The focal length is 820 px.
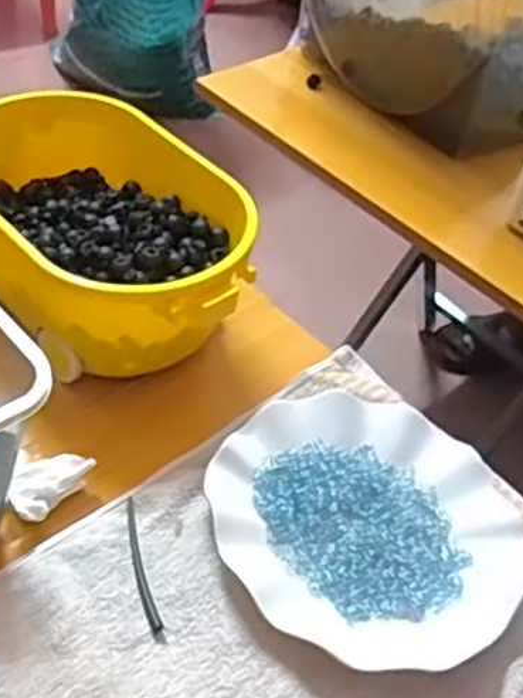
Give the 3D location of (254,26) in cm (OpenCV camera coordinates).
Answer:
(-2.5, -90.9, 233.1)

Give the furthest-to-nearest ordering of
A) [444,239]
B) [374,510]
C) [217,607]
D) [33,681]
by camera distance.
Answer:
[444,239]
[374,510]
[217,607]
[33,681]

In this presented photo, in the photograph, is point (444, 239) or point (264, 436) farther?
point (444, 239)

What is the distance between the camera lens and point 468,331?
1366mm

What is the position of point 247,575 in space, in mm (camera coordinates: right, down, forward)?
(-9, 126, 458)

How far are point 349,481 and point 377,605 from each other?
8.2cm

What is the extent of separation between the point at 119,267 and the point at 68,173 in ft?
0.461

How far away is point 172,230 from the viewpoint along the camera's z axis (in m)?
0.590

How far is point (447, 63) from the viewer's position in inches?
31.48

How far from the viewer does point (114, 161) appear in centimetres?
64.4

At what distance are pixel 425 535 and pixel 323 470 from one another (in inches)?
2.81

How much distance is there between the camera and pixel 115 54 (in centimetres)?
162.5

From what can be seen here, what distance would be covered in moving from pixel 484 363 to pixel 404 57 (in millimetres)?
656

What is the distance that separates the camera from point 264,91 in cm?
92.3

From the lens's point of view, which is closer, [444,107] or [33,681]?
[33,681]

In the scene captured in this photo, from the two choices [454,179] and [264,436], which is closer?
[264,436]

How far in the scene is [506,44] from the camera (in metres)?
1.037

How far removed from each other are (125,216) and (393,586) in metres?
0.313

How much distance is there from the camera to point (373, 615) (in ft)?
1.544

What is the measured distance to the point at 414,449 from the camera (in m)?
0.554

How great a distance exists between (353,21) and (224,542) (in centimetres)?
60.6

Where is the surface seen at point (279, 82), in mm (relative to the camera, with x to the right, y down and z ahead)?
(18, -296, 924)

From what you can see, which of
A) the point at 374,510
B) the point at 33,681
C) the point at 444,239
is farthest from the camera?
the point at 444,239
